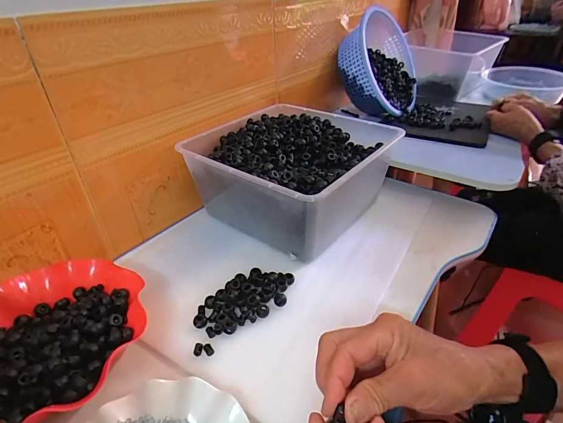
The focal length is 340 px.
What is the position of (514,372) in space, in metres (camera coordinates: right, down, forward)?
(0.185, 0.127, 0.270)

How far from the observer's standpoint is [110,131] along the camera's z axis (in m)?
0.503

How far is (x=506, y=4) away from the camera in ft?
6.195

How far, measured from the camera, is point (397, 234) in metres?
0.600

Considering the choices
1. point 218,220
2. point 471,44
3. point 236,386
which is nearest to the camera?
point 236,386

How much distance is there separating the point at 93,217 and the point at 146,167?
11.5 cm

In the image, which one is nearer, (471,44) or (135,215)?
(135,215)

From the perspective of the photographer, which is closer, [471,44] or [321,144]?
[321,144]

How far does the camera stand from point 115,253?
0.570 metres

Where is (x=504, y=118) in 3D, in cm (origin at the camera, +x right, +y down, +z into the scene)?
(51.2, -21.3, 78.1)

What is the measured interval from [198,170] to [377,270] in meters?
0.334

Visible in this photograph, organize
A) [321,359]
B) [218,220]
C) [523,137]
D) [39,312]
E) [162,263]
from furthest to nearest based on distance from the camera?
[523,137] > [218,220] > [162,263] > [39,312] > [321,359]

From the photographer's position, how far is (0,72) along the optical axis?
1.248 ft

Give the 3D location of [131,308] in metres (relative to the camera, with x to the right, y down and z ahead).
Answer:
(-0.187, 0.121, 0.424)

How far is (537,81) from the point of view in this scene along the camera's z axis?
102.7cm

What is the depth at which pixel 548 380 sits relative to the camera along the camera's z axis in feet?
0.911

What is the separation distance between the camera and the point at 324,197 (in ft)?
1.446

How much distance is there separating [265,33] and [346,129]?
0.849ft

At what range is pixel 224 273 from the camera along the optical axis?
51.9cm

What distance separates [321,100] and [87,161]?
0.706 m

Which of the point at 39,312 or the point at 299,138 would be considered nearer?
the point at 39,312

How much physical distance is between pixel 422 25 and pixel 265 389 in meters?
1.328

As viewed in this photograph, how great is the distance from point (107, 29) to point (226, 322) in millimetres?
419
